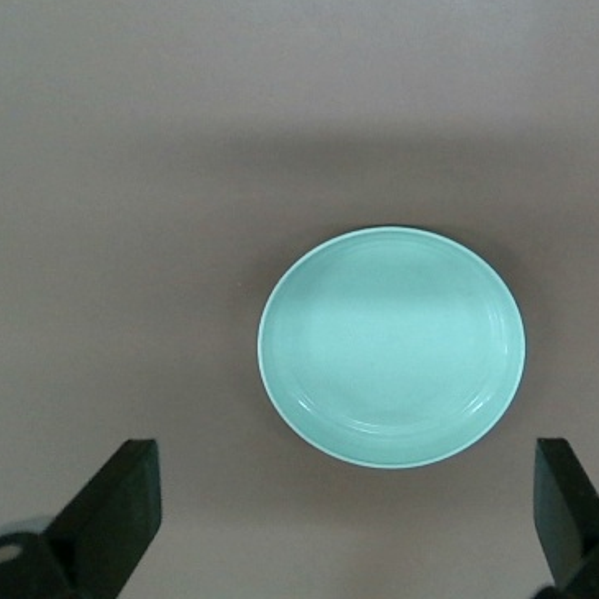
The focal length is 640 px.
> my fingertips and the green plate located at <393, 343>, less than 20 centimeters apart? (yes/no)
no
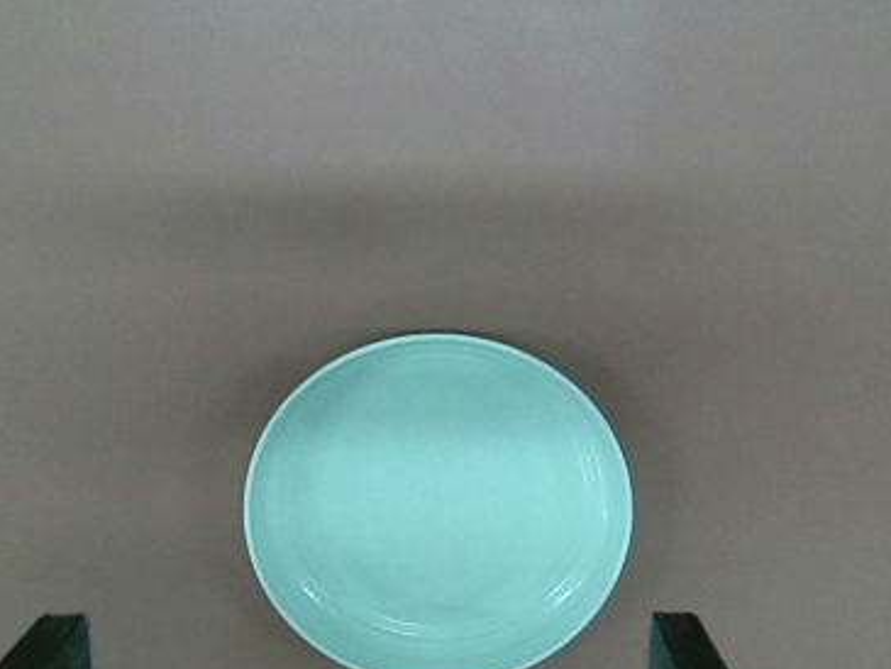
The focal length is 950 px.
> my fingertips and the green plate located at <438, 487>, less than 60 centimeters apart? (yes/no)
yes
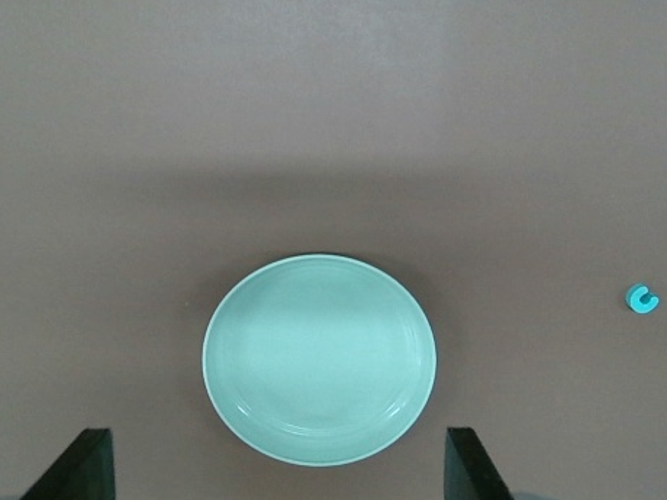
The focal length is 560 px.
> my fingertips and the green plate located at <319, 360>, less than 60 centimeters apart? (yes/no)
yes
